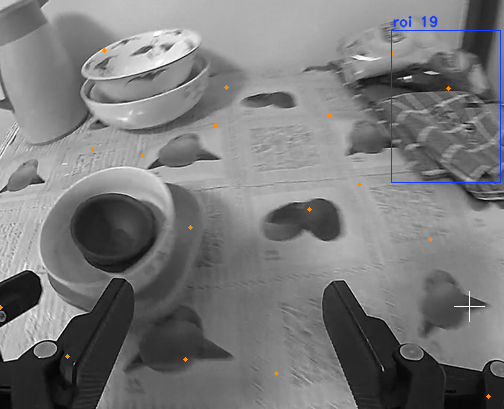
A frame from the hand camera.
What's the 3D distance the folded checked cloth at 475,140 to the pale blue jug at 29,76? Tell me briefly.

About 63.6 cm, straight-line.

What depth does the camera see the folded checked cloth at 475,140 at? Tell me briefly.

Depth: 37.1 cm.

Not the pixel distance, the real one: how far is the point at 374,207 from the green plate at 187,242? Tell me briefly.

~20.1 cm

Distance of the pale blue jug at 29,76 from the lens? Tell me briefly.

37.6 cm or so.

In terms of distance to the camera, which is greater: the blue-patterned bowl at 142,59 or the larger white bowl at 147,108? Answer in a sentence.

The blue-patterned bowl is deeper.

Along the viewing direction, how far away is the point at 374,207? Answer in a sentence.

The point at 374,207 sits about 34.0 cm away.

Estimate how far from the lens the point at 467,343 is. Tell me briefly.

Roughly 22.9 cm from the viewpoint.

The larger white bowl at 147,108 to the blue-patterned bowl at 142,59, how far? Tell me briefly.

Roughly 16.8 cm in a straight line.

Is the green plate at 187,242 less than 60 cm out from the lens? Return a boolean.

true

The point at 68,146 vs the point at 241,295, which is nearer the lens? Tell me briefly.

Going with the point at 241,295.

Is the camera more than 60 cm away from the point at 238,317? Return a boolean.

false

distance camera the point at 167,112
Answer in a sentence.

That's 41.3 cm.

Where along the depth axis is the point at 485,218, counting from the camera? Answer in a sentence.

It's about 32.0 cm away.

